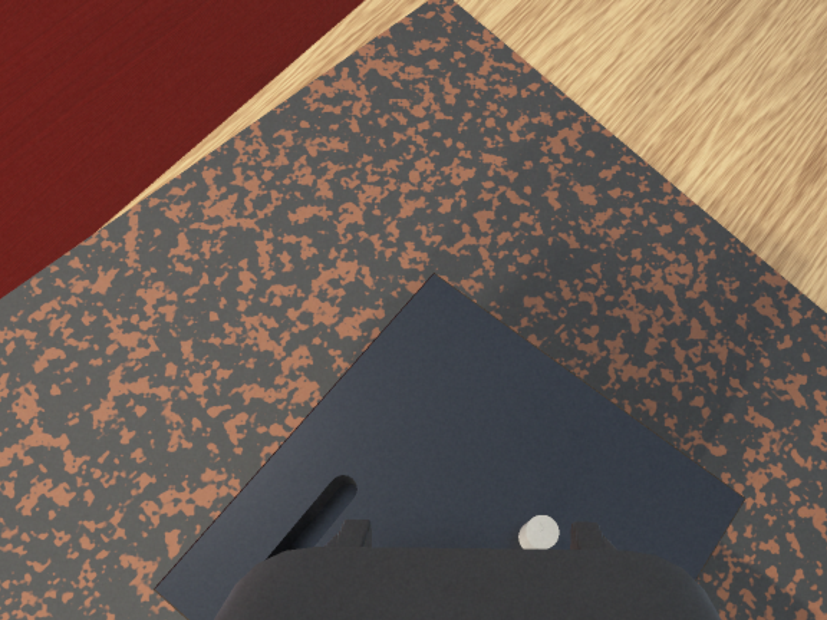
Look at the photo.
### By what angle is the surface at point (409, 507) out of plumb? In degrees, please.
90

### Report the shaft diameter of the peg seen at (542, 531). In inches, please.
0.3

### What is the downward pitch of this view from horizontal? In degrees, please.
67

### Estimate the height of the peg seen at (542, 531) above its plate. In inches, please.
0.7

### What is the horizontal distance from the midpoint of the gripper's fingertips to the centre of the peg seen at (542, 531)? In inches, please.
0.8

